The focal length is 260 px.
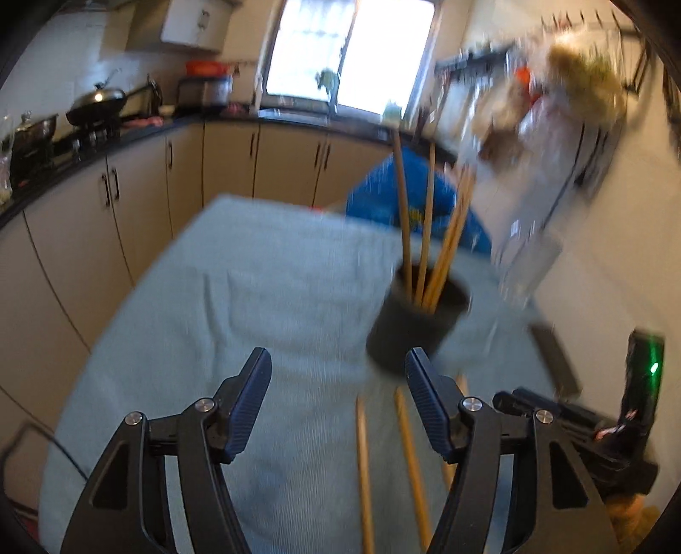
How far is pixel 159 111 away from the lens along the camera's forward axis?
3.319 feet

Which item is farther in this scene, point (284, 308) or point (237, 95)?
point (237, 95)

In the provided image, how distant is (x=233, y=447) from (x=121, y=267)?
46.25 inches

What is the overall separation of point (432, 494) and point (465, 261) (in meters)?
0.46

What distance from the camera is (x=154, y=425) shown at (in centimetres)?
6.2

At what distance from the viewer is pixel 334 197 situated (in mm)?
1421

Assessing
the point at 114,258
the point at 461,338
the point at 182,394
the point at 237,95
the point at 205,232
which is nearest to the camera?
the point at 182,394

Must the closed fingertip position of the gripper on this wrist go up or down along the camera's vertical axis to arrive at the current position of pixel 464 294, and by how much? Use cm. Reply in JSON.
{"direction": "up", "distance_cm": 2.5}

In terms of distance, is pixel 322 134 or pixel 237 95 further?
pixel 237 95

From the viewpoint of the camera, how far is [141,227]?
2.998ft

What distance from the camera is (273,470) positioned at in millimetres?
165

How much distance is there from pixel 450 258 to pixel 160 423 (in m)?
0.26

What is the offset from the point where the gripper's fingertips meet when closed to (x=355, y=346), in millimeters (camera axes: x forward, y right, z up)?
(153, 18, -33)

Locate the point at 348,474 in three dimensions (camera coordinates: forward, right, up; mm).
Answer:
(176, 8, -157)

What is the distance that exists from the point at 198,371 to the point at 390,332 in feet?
0.60

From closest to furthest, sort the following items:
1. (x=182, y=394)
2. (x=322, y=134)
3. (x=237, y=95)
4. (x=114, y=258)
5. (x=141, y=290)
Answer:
(x=182, y=394), (x=141, y=290), (x=114, y=258), (x=322, y=134), (x=237, y=95)

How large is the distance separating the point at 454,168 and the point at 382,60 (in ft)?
3.36

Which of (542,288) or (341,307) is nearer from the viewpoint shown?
(341,307)

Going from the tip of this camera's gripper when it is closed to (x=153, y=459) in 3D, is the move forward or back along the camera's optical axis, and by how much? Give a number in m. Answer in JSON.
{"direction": "back", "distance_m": 0.077}

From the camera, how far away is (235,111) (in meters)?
1.27

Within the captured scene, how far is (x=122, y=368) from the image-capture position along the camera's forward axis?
0.595 feet

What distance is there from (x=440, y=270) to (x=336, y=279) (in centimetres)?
15.8

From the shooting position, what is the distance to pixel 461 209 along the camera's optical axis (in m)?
0.24

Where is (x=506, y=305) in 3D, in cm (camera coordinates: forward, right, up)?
(42.7, 32.0, -4.0)

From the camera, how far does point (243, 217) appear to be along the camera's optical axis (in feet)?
1.42

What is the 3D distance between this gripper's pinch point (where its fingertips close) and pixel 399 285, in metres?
0.12

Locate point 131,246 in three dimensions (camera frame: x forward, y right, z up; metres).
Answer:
(0.866, -0.904, 0.166)
